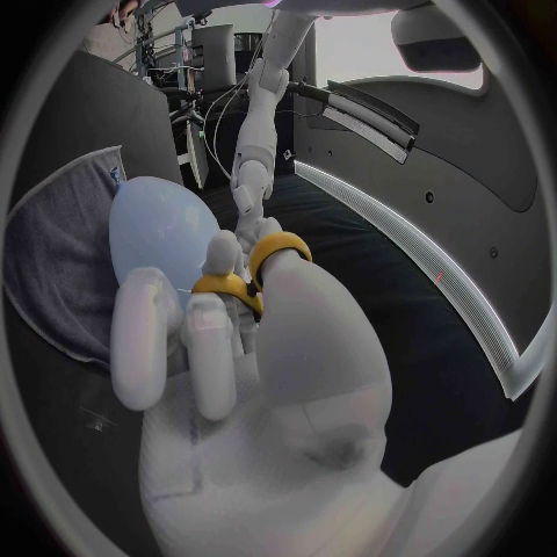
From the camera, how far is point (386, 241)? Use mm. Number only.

1307

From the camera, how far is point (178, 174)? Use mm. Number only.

571

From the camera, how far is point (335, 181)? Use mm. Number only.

1770

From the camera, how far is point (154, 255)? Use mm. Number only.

152

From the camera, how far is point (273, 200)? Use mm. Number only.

1827

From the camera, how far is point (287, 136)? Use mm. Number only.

2268

